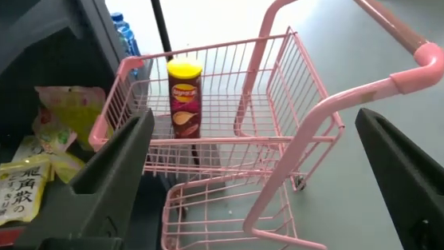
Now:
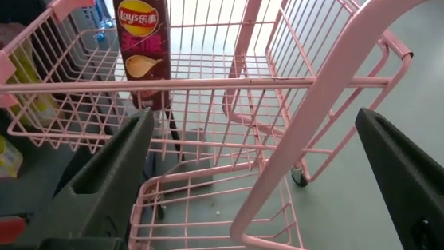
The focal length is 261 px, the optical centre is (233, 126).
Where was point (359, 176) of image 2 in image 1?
[350, 179]
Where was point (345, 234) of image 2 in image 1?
[336, 228]
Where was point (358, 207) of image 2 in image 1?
[348, 205]
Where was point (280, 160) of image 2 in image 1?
[276, 180]
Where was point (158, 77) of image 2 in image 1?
[193, 124]
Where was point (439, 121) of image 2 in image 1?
[423, 128]
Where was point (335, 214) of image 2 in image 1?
[329, 212]
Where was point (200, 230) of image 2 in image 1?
[217, 226]
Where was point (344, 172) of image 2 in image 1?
[337, 176]
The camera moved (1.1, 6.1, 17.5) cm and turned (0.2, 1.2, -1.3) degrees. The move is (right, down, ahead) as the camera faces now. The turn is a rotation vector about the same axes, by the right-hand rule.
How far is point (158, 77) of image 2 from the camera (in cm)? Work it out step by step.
Match in image 1: (193, 124)
Lens distortion: small
With the camera's turn undone = (193, 124) rotated by (-0.2, -1.2, 1.3) degrees = (187, 124)
Disparity in y = 124 - 77 = 47 px
Pixels from centre = 124 - 126 = -2 px
Depth = (focal length * move down - pixels from centre * move ahead) / disparity = (261 * 6.1 - (-2) * 17.5) / 47 = (1592.1 - (-35)) / 47 = 1627.1 / 47 = 34.6 cm
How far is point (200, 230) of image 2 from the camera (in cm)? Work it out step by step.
Match in image 1: (217, 226)
Lens distortion: small
With the camera's turn undone = (217, 226) rotated by (-0.2, -1.2, 1.3) degrees = (209, 227)
Disparity in x = 209 - 200 = 9 px, too small to triangulate
Depth ≈ 77.4 cm
